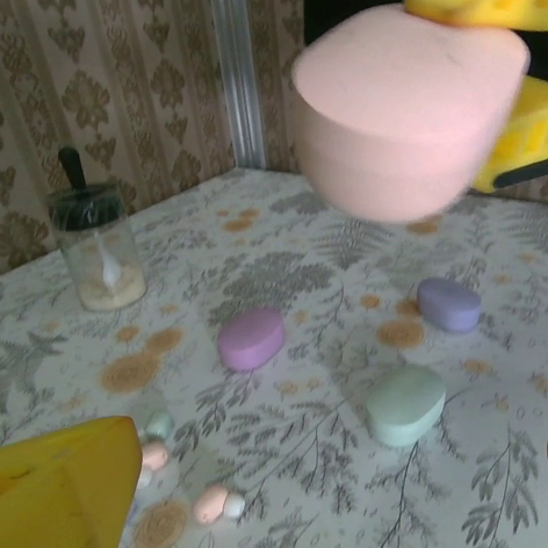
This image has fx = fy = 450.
the lilac charging case located at 250,339 width (real)	53 millimetres
the lilac charging case located at 250,339 depth (from camera)	344 millimetres
